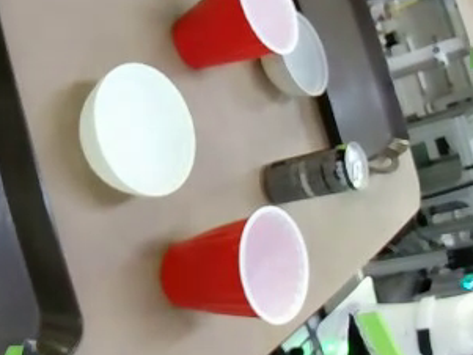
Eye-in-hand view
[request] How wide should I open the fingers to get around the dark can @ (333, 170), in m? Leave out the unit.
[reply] 0.046
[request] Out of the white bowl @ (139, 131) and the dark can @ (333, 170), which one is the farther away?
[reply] dark can
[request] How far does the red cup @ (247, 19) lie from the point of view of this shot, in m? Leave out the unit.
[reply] 0.517
